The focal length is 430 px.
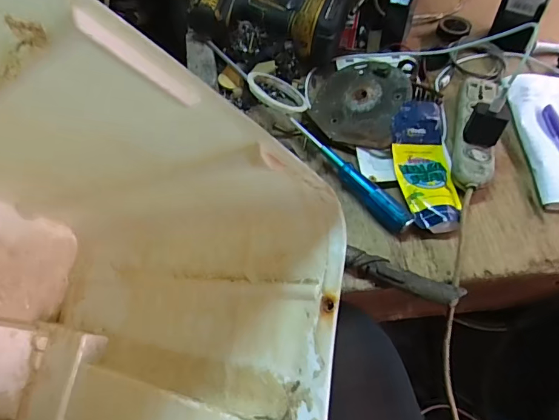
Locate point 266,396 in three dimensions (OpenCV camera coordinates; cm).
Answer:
(-1.0, 14.6, 34.0)

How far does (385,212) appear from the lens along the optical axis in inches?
19.08

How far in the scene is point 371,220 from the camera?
1.647ft

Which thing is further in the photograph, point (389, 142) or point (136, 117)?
point (389, 142)

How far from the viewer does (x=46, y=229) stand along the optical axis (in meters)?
0.606

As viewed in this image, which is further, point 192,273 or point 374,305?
point 374,305

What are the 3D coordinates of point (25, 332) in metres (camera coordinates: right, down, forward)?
(-0.316, 0.152, 0.539)

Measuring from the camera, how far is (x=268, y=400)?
13.30 inches

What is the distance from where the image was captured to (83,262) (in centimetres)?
61.3

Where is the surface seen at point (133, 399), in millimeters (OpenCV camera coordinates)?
(-136, 177, 404)

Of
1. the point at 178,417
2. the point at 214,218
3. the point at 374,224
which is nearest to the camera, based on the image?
the point at 178,417

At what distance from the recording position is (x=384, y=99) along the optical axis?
0.556 meters

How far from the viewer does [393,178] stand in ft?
1.694

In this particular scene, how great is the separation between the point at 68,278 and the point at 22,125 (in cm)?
36.2

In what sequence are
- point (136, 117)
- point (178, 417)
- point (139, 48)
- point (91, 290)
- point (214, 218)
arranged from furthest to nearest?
point (91, 290), point (214, 218), point (178, 417), point (136, 117), point (139, 48)

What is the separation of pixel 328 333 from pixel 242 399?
3.87 inches

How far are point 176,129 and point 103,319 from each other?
34.6 centimetres

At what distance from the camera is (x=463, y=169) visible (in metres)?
0.496

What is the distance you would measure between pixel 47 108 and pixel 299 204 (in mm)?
194

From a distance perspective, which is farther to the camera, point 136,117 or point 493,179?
point 493,179

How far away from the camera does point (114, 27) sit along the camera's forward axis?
0.682ft

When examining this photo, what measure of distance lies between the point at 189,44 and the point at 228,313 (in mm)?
423

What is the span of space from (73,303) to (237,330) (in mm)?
337
